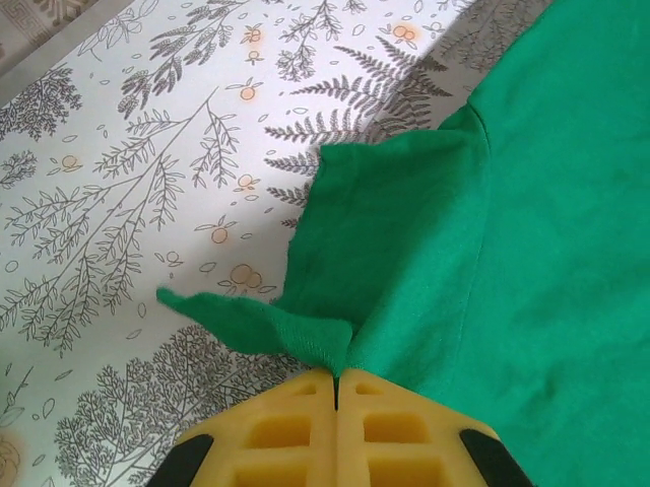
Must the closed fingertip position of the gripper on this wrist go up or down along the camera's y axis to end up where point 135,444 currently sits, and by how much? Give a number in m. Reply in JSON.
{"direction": "down", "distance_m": 0.059}

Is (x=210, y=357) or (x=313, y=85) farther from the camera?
(x=313, y=85)

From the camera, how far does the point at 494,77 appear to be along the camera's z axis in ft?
0.713

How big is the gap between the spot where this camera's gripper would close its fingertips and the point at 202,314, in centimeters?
12.0

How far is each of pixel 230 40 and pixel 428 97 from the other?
128mm

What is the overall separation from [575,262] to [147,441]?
0.761 feet

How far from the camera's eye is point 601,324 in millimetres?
199

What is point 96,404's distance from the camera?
187mm

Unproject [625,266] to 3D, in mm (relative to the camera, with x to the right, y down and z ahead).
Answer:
(158, 12, 208)

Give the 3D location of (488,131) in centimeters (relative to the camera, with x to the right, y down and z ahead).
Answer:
(8.4, -6.0, 20.8)

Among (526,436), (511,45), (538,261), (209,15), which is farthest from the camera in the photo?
(209,15)

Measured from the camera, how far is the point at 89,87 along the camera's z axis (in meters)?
0.232

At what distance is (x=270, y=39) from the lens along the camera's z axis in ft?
0.806

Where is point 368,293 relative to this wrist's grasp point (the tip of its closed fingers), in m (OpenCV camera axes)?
(0.016, -0.012, 0.082)

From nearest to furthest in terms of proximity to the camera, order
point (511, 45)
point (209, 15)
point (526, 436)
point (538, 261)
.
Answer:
point (526, 436) < point (538, 261) < point (511, 45) < point (209, 15)

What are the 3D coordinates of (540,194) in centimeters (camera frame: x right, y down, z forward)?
(11.5, -2.7, 21.3)

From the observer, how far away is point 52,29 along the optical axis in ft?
0.834

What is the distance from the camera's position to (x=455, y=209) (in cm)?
17.7

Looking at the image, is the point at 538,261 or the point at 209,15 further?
the point at 209,15

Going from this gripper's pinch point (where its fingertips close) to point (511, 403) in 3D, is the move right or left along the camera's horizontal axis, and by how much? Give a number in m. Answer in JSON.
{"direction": "right", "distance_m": 0.086}

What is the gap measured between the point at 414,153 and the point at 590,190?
103 mm

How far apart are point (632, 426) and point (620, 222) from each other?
0.340 ft

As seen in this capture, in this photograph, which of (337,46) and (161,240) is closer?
(161,240)

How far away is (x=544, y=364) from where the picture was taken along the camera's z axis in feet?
0.634

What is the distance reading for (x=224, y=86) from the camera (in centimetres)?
23.5

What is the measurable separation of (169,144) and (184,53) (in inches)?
2.47

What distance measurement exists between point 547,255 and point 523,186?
3.9cm
